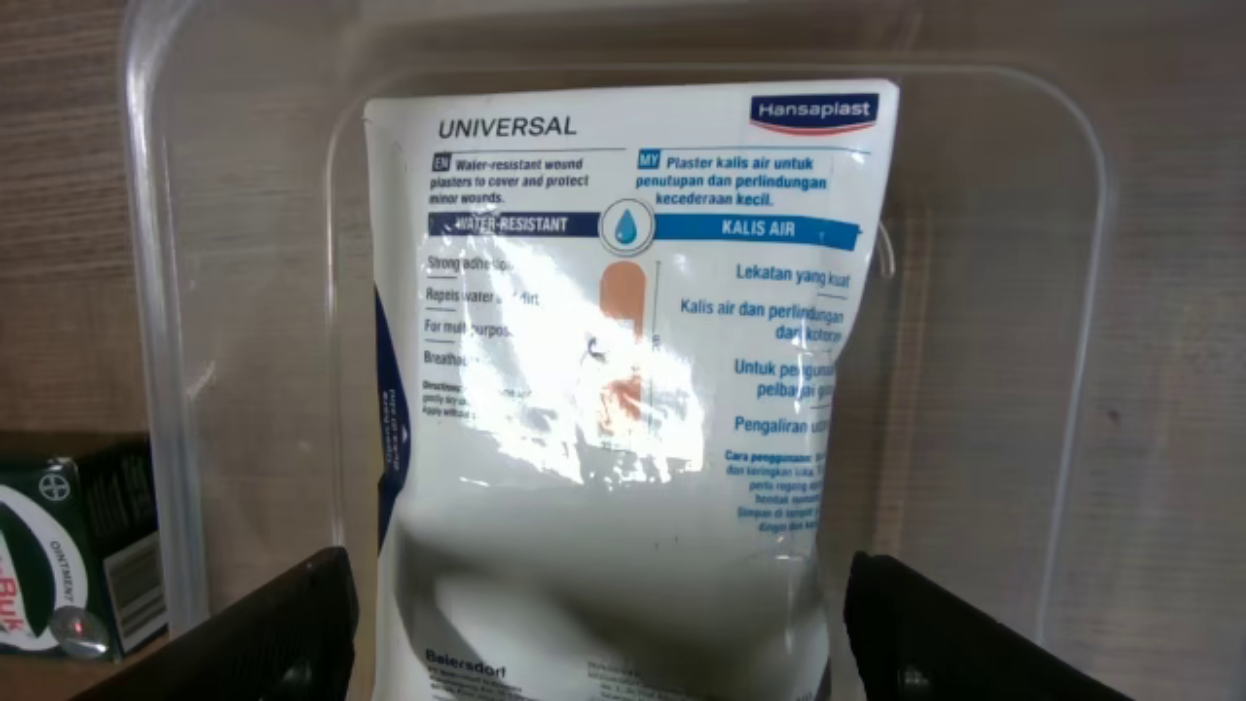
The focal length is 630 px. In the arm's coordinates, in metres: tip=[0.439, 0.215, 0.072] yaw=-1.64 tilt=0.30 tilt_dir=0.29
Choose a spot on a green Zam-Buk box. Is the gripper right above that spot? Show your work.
Green Zam-Buk box: at (80, 542)
Going straight down, the gripper lands at: (619, 563)
Gap right in the picture: about -0.159 m
Gap up in the picture: about -0.033 m, after correcting for the viewing angle (in raw pixels, the point is above the landing spot)
Picture right, in the arm's axes = (cos(yaw), sin(yaw)) = (cos(-1.64), sin(-1.64)) = (-0.069, -0.998)
Picture up, in the arm's axes = (-sin(yaw), cos(yaw)) = (0.998, -0.069)
Move = gap right * picture right + gap up * picture up = -0.159 * (-0.069, -0.998) + (-0.033) * (0.998, -0.069) = (-0.022, 0.161) m
New position = tip + move = (0.439, 0.215) + (-0.022, 0.161) = (0.417, 0.376) m
Length of the move = sqrt((-0.022)^2 + 0.161^2) = 0.162 m
Lined up (within 0.02 m)? 0.162 >= 0.02, so no
